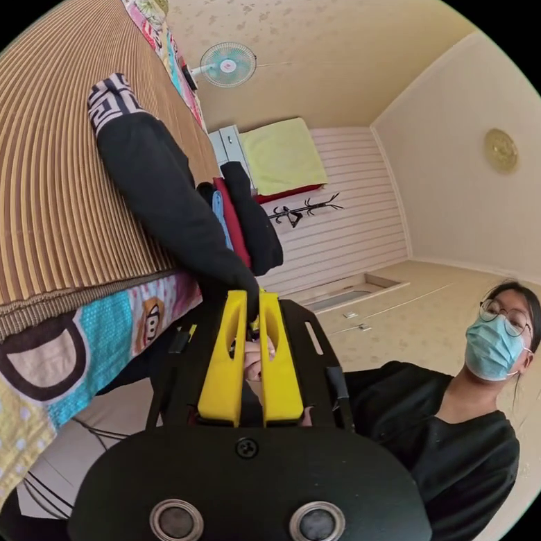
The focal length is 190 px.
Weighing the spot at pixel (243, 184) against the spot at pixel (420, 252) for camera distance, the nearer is the spot at pixel (243, 184).
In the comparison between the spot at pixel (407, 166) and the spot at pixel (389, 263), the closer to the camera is the spot at pixel (407, 166).
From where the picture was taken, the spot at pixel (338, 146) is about 2.68 meters away.
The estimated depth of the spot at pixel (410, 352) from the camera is 0.96 meters.
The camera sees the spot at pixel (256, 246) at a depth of 0.68 meters.
